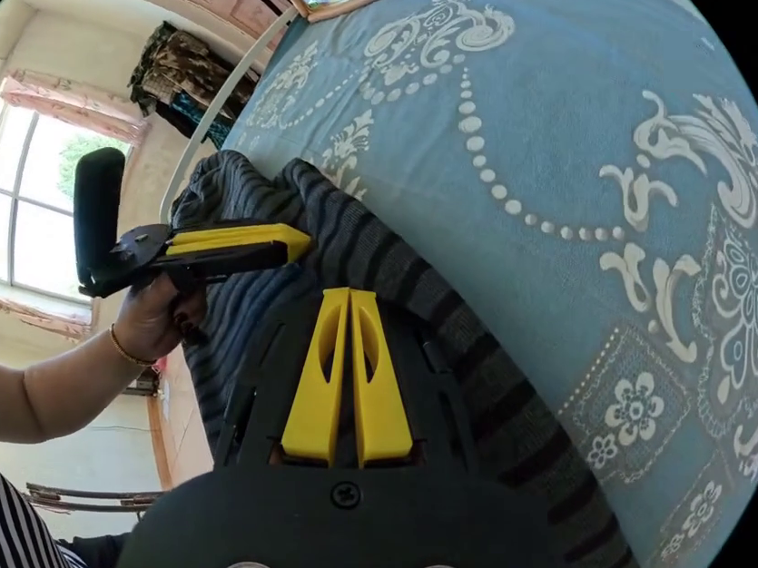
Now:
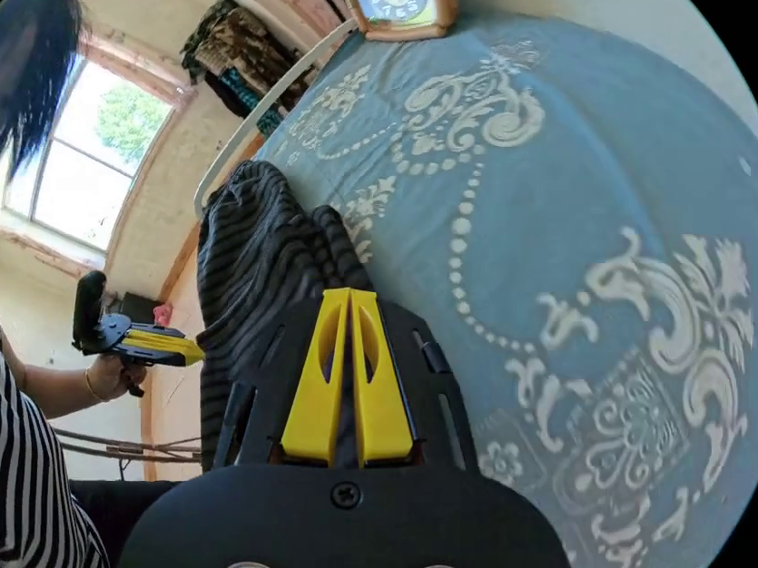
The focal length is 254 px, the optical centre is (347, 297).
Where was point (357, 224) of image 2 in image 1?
[339, 168]
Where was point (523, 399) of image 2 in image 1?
[637, 302]
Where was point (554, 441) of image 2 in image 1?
[687, 348]
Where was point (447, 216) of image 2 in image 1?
[448, 120]
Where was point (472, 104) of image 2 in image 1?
[436, 30]
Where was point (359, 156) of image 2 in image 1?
[325, 109]
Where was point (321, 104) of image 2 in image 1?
[275, 88]
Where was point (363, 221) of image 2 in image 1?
[346, 162]
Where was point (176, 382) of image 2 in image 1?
[185, 419]
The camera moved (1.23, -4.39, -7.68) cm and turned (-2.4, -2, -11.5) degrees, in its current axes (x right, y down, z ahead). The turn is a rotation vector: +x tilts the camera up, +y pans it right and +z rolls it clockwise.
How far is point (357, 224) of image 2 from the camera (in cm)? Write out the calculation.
Match in image 1: (339, 168)
Lens distortion: too large to triangulate
Depth ≈ 29.8 cm
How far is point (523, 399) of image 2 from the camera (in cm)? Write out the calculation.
Match in image 1: (637, 302)
Lens distortion: too large to triangulate
Depth ≈ 14.3 cm
